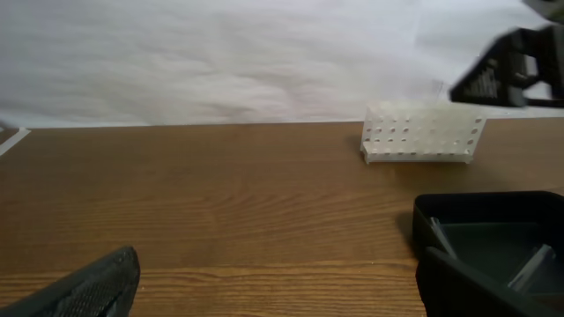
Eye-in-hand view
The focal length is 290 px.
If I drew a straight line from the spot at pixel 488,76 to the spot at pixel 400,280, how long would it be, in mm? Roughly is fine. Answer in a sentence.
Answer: The distance separating the spot at pixel 488,76 and the spot at pixel 400,280 is roughly 224 millimeters.
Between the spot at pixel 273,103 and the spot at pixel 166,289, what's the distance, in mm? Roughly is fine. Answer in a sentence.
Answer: The straight-line distance between the spot at pixel 273,103 and the spot at pixel 166,289 is 431 millimeters.
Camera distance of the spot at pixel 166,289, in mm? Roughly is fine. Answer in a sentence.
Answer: The z-distance from the camera to the spot at pixel 166,289 is 285 millimeters.
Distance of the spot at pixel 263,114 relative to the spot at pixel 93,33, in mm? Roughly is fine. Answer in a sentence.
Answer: Taking depth into account, the spot at pixel 93,33 and the spot at pixel 263,114 are 359 millimeters apart.
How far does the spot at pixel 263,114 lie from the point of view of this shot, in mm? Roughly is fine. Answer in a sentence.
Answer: From the lens, the spot at pixel 263,114 is about 630 millimeters away.
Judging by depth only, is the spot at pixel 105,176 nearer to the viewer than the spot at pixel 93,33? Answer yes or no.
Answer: Yes.
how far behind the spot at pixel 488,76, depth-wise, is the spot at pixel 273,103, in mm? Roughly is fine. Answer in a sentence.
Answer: The distance from the camera to the spot at pixel 273,103 exceeds that to the spot at pixel 488,76 by 336 millimeters.
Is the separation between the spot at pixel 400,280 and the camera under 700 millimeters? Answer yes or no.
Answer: Yes.
